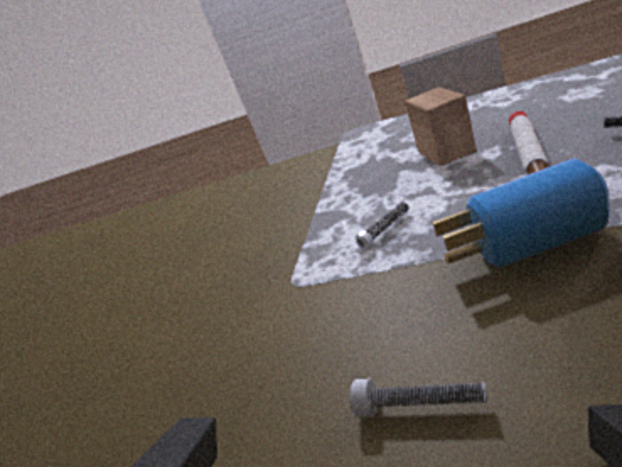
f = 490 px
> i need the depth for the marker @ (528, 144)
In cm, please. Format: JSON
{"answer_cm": 25}
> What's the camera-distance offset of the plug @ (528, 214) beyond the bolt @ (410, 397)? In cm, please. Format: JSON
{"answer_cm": 3}
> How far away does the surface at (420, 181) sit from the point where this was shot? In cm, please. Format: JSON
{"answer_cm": 28}
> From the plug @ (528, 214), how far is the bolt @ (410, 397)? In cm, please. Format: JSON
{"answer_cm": 8}
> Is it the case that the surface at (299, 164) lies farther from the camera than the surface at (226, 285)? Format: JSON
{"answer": true}
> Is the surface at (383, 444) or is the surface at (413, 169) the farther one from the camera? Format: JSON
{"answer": "surface at (413, 169)"}
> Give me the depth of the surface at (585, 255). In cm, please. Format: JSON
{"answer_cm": 18}
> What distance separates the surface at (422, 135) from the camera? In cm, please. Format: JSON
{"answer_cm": 30}
